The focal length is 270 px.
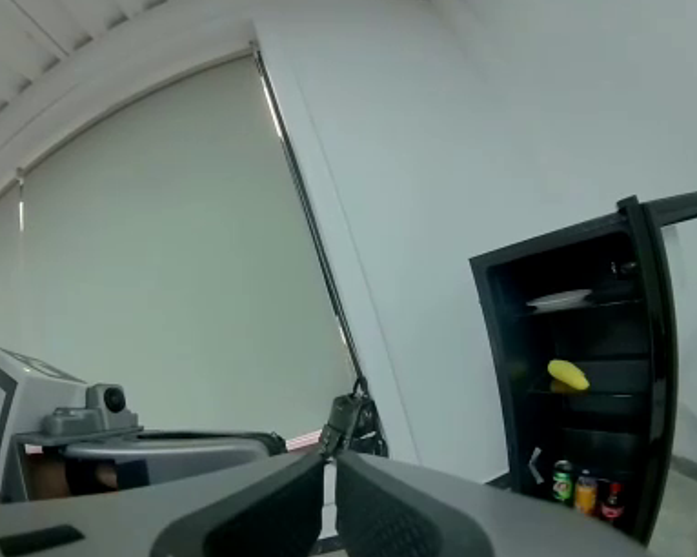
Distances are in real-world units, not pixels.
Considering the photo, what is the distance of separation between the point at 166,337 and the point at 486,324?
4.423 feet

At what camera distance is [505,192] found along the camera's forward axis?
1116 millimetres

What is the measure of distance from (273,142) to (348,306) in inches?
37.39

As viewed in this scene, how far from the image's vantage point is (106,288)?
1.15 metres

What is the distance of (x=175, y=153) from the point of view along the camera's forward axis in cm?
128.6

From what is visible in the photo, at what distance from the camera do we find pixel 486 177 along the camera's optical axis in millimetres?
1118

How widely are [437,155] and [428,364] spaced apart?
864mm

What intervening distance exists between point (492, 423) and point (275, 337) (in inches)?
41.22

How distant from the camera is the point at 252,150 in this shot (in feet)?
4.37

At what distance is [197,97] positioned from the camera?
4.410ft

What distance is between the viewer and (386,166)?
109.5 cm

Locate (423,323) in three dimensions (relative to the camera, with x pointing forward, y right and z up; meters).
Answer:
(1.036, 0.290, -0.169)

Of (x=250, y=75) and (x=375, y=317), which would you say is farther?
(x=250, y=75)

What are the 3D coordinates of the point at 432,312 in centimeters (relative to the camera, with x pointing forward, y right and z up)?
(104.3, 32.7, -12.6)

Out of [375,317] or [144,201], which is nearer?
[375,317]

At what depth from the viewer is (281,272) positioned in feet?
4.15

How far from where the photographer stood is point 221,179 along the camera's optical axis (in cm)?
129.4

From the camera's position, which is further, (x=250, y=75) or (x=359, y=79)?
(x=250, y=75)

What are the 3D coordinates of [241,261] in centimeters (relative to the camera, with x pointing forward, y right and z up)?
(125.2, -50.5, 8.9)

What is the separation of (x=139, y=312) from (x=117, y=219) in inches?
20.71

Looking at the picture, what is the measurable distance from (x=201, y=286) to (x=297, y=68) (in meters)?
1.12
